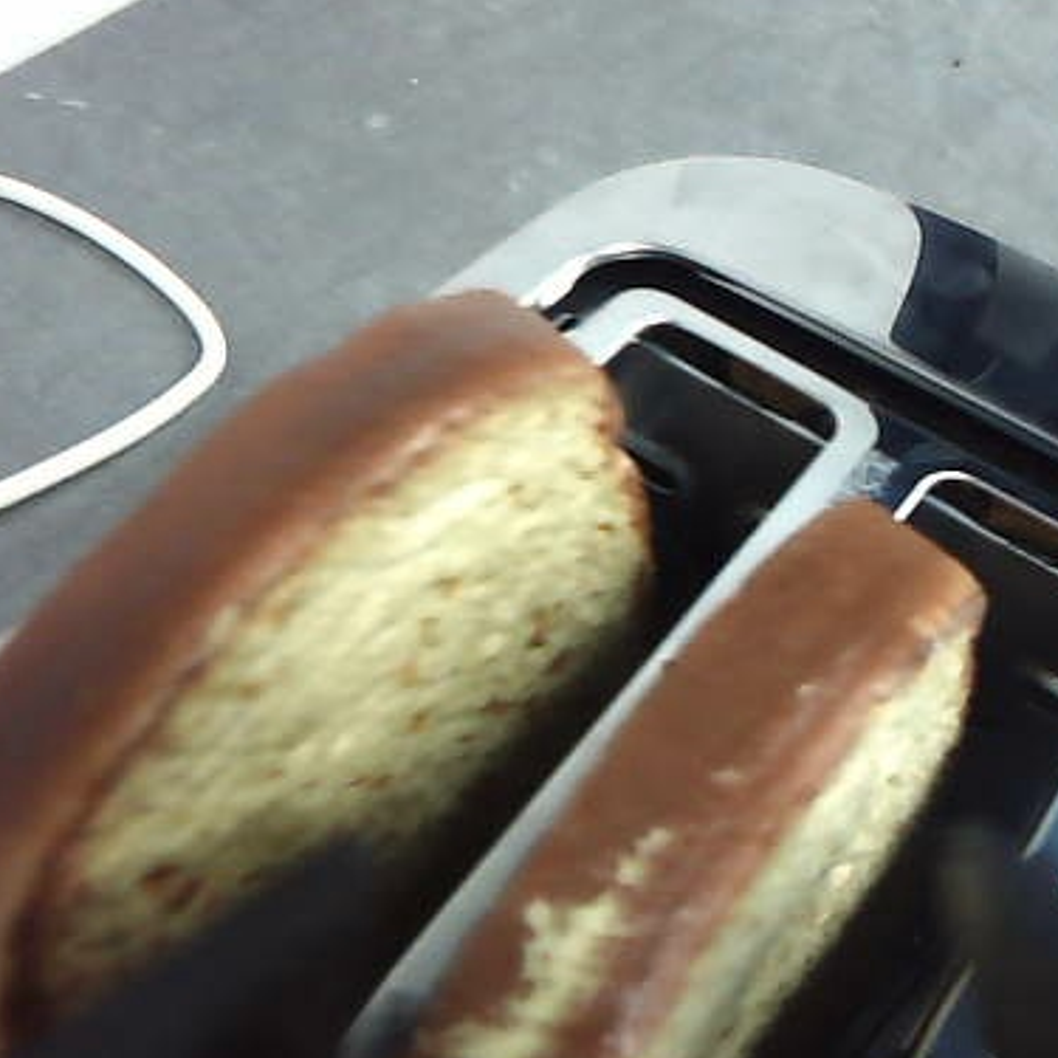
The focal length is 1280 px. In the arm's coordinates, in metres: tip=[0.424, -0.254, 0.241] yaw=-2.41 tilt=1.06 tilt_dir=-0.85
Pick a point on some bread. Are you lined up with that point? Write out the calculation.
Bread: at (732, 867)
Spot straight below the gripper: (674, 862)
Error right in the picture ≈ 0.005 m
Error up in the picture ≈ -0.008 m
Picture right, in the arm's axes = (cos(yaw), sin(yaw)) = (cos(-2.41), sin(-2.41)) = (-0.744, -0.668)
Picture up, in the arm's axes = (-sin(yaw), cos(yaw)) = (0.668, -0.744)
Move = error right × picture right + error up × picture up = 0.005 × (-0.744, -0.668) + (-0.008) × (0.668, -0.744) = (-0.009, 0.003) m
Goal = tip + move = (0.424, -0.254) + (-0.009, 0.003) = (0.415, -0.251) m
Length of the move = √((-0.009)² + 0.003²) = 0.009 m
Lined up (within 0.02 m)? 0.009 < 0.02, so yes
